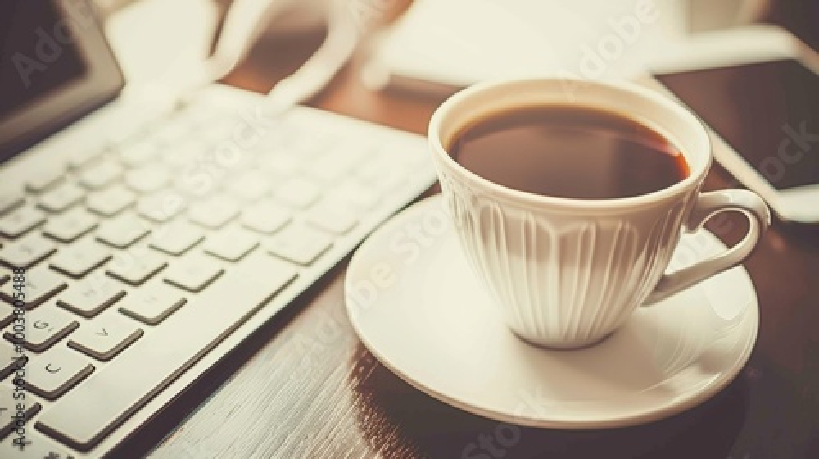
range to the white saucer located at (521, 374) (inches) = 14.2
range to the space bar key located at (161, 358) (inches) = 14.3
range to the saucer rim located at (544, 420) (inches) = 13.1
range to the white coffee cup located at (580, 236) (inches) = 13.4
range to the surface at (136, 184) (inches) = 17.9
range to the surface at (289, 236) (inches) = 16.5
